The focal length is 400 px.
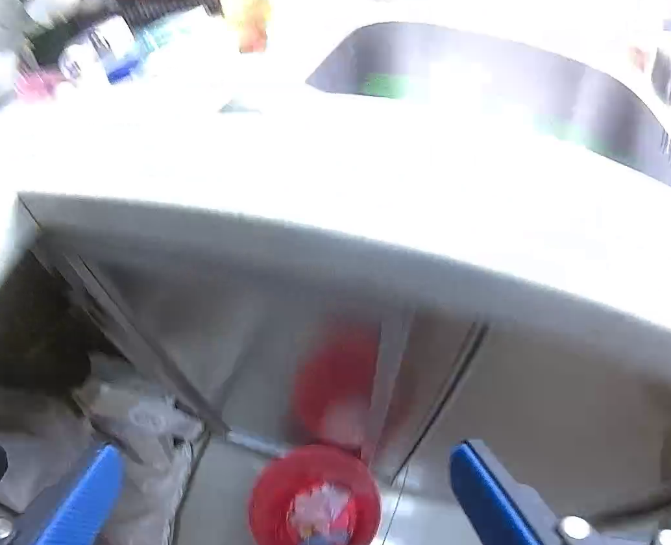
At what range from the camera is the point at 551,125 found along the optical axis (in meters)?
0.511

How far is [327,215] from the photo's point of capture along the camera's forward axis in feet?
0.645

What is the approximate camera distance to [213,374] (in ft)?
1.655

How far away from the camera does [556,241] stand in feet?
0.608

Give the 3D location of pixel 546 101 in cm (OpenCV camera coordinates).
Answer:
(31.4, -26.1, 48.8)

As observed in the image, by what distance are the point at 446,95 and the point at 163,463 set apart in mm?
838

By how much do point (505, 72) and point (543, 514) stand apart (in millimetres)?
573

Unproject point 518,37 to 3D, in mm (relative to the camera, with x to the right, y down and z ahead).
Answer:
(259, -331, 437)

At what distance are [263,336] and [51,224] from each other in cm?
21.1

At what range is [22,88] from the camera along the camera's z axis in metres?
0.343

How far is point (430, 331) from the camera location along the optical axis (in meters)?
0.252

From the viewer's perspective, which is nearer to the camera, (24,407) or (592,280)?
(592,280)

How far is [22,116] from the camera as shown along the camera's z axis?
351mm

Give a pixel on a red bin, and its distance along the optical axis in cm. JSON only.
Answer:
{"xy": [265, 508], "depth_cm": 59.6}

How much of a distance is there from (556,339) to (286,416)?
468 millimetres

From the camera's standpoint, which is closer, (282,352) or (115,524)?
(282,352)

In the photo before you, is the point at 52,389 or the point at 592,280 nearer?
the point at 592,280

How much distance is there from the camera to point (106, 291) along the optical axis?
1.215 ft
